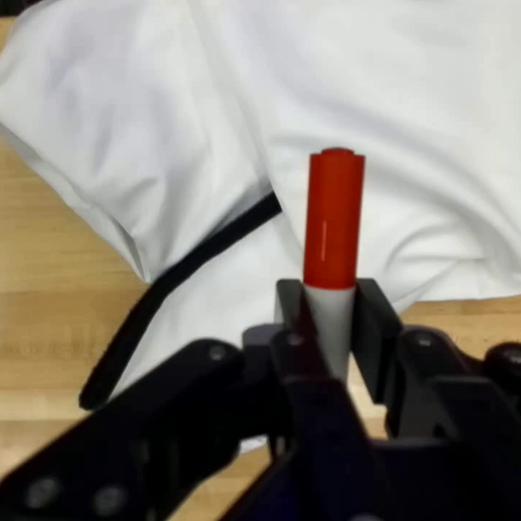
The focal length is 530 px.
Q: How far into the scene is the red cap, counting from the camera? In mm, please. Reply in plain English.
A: Maybe 151 mm.
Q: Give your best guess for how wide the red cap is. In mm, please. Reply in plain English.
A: Close to 15 mm.
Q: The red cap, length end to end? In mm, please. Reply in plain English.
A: Somewhere around 40 mm.
